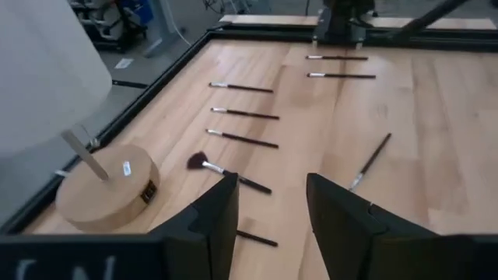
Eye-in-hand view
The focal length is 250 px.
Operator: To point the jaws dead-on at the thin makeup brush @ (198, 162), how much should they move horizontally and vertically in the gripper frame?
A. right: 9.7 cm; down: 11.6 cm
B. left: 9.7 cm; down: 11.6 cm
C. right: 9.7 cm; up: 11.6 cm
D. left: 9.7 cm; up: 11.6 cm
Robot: B
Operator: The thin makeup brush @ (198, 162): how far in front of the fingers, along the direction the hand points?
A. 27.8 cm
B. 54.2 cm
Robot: A
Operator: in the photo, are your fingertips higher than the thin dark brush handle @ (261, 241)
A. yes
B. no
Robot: A
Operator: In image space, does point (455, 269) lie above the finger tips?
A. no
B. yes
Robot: A
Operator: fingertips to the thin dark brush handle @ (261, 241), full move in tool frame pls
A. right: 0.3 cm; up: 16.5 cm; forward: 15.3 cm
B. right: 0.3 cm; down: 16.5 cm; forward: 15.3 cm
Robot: B
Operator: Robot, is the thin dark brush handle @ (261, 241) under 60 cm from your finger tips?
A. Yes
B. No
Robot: A
